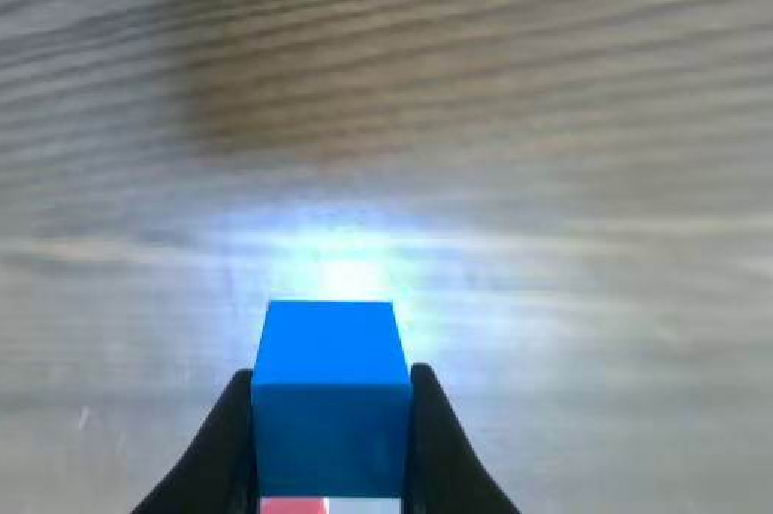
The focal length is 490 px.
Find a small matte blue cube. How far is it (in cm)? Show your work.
Position in the image: (329, 374)
Endpoints: (251, 399), (410, 399)
Span in the image = 410 - 251 = 159 px
Actual span ~ 2.6 cm
Depth = focal length * actual span / span in the image = 490 * 2.6 / 159 = 8.0 cm
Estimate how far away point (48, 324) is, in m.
0.212
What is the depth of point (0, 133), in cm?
18.9
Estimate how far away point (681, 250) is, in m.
0.198
